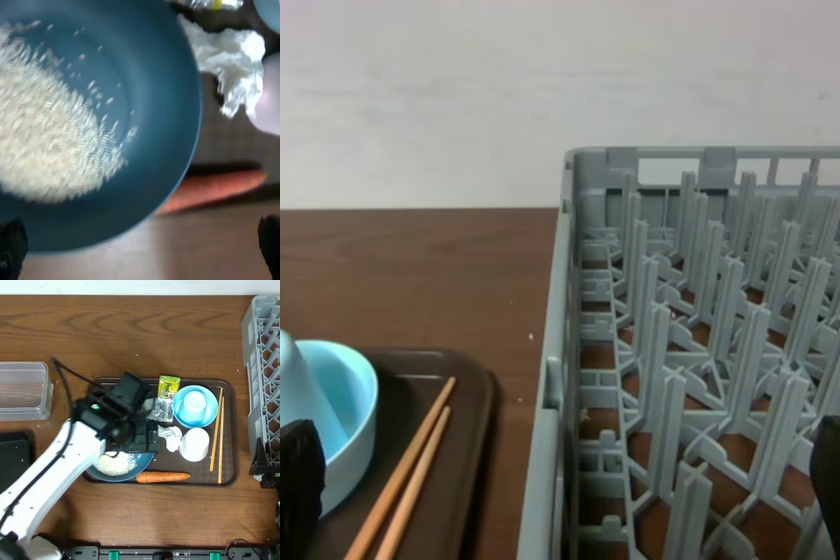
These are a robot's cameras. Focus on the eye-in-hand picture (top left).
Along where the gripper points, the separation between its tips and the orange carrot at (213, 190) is 116 mm.
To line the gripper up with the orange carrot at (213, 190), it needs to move 67 mm right.
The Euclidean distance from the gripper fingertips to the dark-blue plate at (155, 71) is 129 mm.
